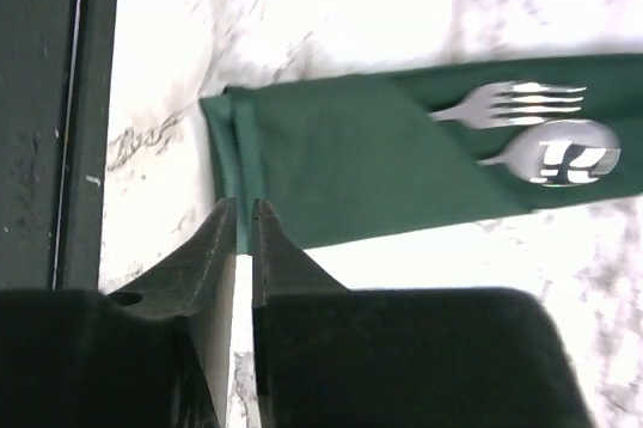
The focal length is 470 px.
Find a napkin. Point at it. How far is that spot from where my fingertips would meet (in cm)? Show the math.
Where the fingertips would meet: at (244, 210), depth ~ 14.9 cm
Napkin: at (351, 163), depth ~ 21.4 cm
Ahead = object depth - fingertip depth = 21.4 - 14.9 = 6.5 cm
Right of the fingertips ~ 4.6 cm
Down from the fingertips ~ -1.3 cm
Total distance = sqrt(ahead**2 + right**2 + down**2) = sqrt(6.5**2 + 4.6**2 + (-1.3)**2) = 8.1 cm
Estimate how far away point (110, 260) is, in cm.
22.4
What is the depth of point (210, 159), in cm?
22.6
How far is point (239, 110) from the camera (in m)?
0.212
